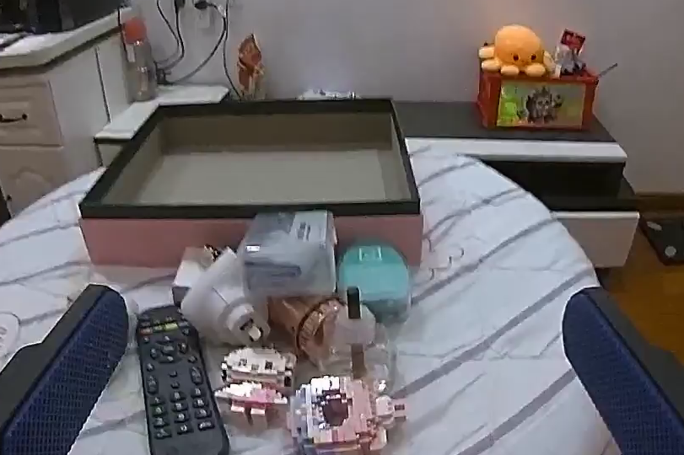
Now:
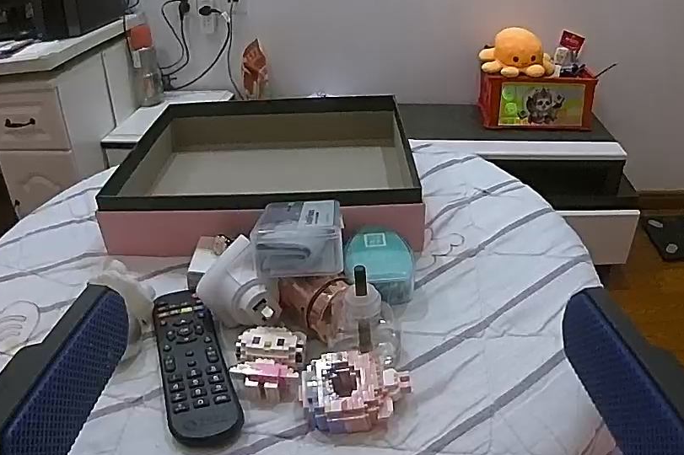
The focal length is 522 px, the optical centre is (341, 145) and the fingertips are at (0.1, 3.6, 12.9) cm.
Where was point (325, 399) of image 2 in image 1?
[315, 429]
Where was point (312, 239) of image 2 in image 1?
[303, 256]
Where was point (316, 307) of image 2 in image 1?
[307, 327]
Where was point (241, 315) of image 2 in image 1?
[228, 335]
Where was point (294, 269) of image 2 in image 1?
[284, 287]
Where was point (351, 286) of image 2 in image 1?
[343, 307]
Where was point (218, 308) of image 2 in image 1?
[203, 326]
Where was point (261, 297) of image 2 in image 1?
[249, 317]
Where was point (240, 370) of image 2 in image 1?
[226, 394]
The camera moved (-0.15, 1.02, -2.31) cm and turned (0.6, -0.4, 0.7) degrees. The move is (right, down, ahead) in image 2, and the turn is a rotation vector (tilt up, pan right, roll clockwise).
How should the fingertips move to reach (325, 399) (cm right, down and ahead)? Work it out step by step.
In image 1: (315, 429)
Lens distortion: too large to triangulate
Depth by eye: about 27.1 cm
Right of the camera: about -0.9 cm
Down from the camera: about 14.4 cm
From the fingertips = (right, down, depth) - fingertips = (-0.9, 14.4, 27.1) - (0.1, 3.6, 12.9) = (-1.0, 10.8, 14.2) cm
Between the fingers? no
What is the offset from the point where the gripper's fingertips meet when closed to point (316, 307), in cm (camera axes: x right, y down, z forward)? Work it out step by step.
In image 1: (307, 327)
Lens distortion: too large to triangulate
Depth by eye: about 33.1 cm
Right of the camera: about -1.7 cm
Down from the camera: about 10.7 cm
From the fingertips = (right, down, depth) - fingertips = (-1.7, 10.7, 33.1) - (0.1, 3.6, 12.9) = (-1.8, 7.1, 20.2) cm
Between the fingers? no
